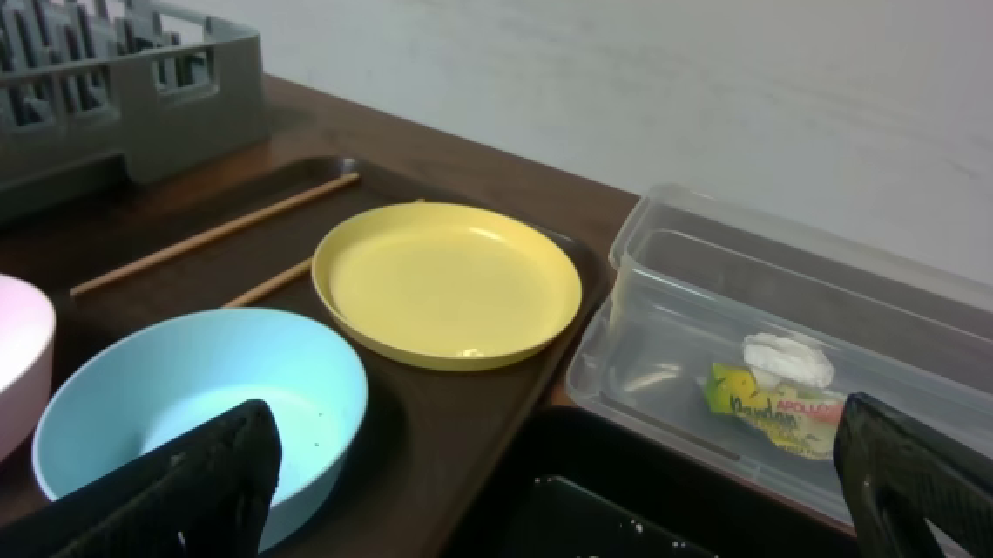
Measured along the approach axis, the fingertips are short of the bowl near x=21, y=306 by 152 millimetres.
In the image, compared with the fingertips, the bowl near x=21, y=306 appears higher.
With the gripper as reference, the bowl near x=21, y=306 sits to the left.
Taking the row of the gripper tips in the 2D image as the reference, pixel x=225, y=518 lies below it.
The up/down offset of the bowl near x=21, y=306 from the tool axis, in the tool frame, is 65 millimetres down.
